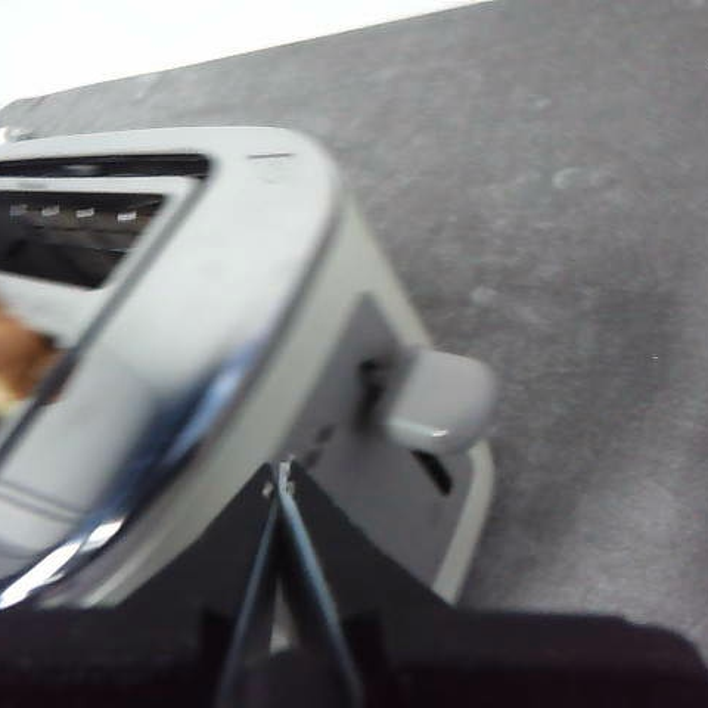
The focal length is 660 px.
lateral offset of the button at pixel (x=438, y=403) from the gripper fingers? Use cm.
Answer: 3.9 cm right
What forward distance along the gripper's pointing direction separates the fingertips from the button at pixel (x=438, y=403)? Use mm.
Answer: approximately 48 mm
